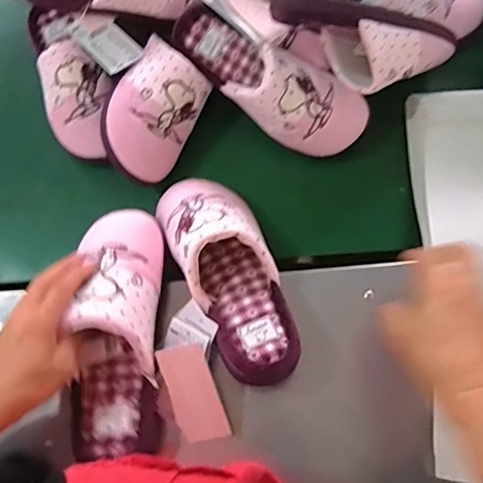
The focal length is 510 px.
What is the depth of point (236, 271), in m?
0.47
